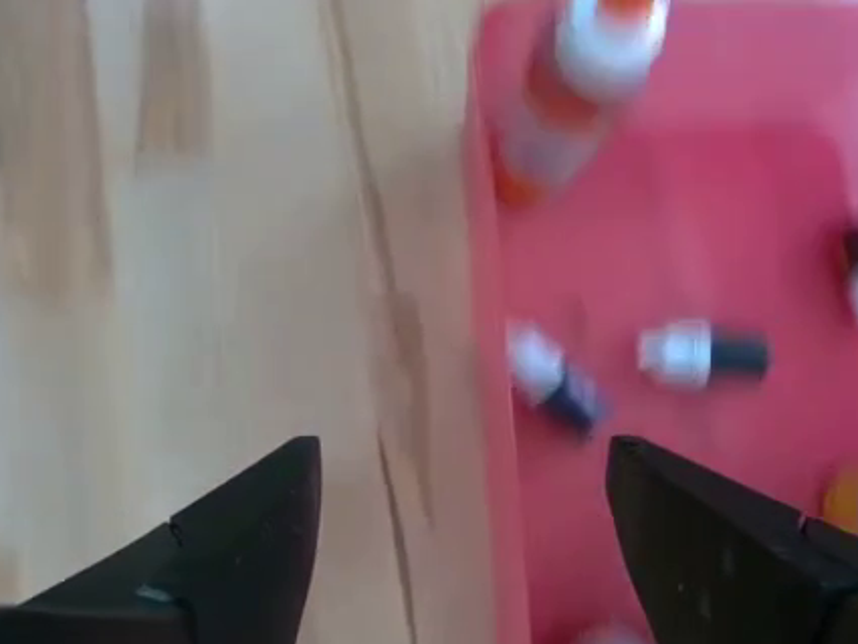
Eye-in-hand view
Question: For alignment with the orange-bodied white-capped bottle near (596, 51), how much vertical motion in the tool frame does the gripper need? Answer in cm. Answer in a sentence.
Answer: The up/down move of the end effector in its own frame that lines it up with the orange-bodied white-capped bottle near (596, 51) is 7.3 centimetres up.

Question: For alignment with the red tray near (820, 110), how much vertical motion in the tool frame does the gripper need? Answer in cm. Answer in a sentence.
Answer: The up/down move of the end effector in its own frame that lines it up with the red tray is 6.0 centimetres up.

Question: If the hand keeps moving straight where it points, how far until the fingertips are level with the orange-bodied white-capped bottle near (596, 51)? Answer in cm. Answer in a sentence.
Answer: Measured along the approach axis, the fingertips are short of the orange-bodied white-capped bottle near (596, 51) by 9.8 centimetres.

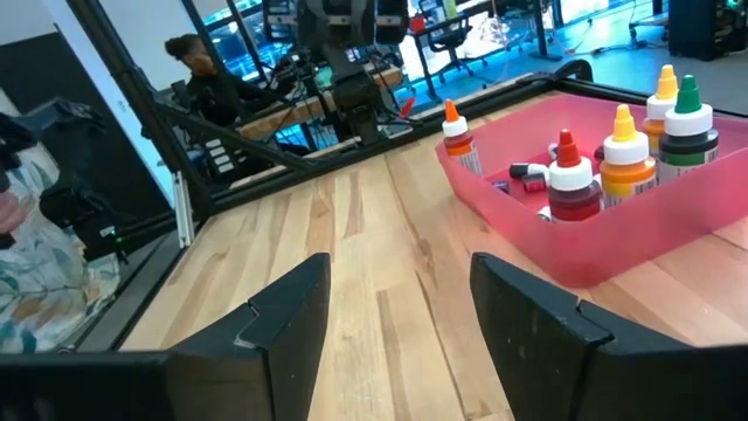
Question: For alignment with the green cap, how much vertical motion in the tool frame does the gripper need? Answer in cm. Answer in a sentence.
Answer: The up/down move of the end effector in its own frame that lines it up with the green cap is 3.6 centimetres up.

Question: If the hand keeps moving straight where it points, how far until the fingertips are level with the green cap? Answer in cm. Answer in a sentence.
Answer: Measured along the approach axis, the fingertips are short of the green cap by 18.5 centimetres.

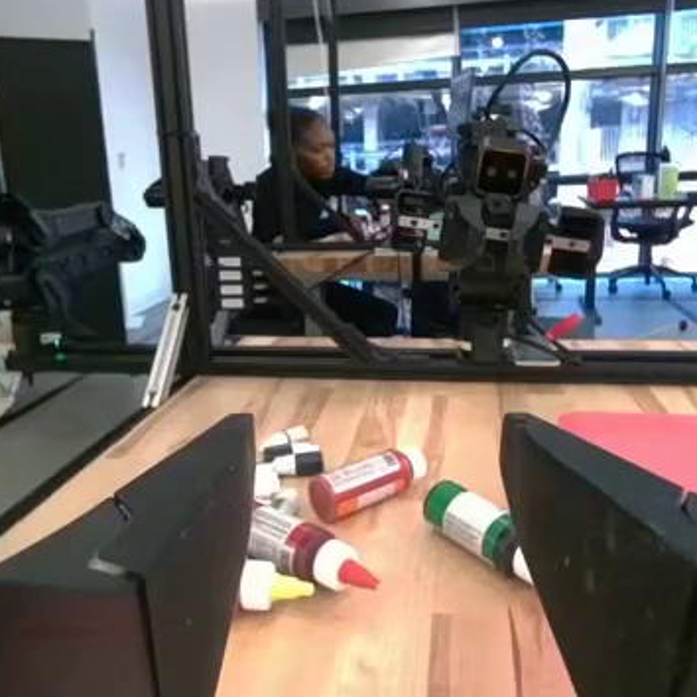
Question: For alignment with the bottle near (349, 489), how much vertical motion in the tool frame does the gripper need? Answer in cm. Answer in a sentence.
Answer: The up/down move of the end effector in its own frame that lines it up with the bottle near (349, 489) is 20.7 centimetres down.

Question: If the hand keeps moving straight where it points, how far until the fingertips are level with the bottle near (349, 489)? Answer in cm. Answer in a sentence.
Answer: Measured along the approach axis, the fingertips are short of the bottle near (349, 489) by 30.5 centimetres.

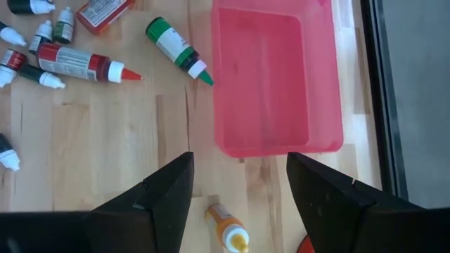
Question: For alignment with the bottle near (176, 48), how much vertical motion in the tool frame does the gripper need? Answer in cm. Answer in a sentence.
Answer: The up/down move of the end effector in its own frame that lines it up with the bottle near (176, 48) is 4.7 centimetres up.

Question: If the hand keeps moving straight where it points, how far until the fingertips are level with the bottle near (176, 48)? Answer in cm. Answer in a sentence.
Answer: Measured along the approach axis, the fingertips are short of the bottle near (176, 48) by 24.0 centimetres.

